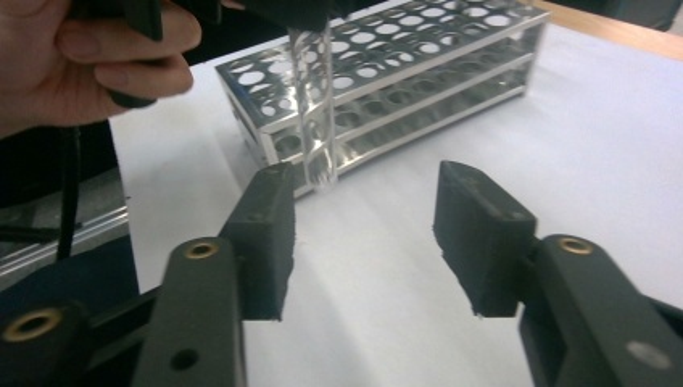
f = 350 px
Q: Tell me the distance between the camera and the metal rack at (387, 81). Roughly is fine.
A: 0.23 metres
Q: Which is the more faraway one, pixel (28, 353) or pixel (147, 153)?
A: Pixel (147, 153)
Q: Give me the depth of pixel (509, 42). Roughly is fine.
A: 0.29 metres
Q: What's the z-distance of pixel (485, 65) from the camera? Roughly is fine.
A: 0.28 metres
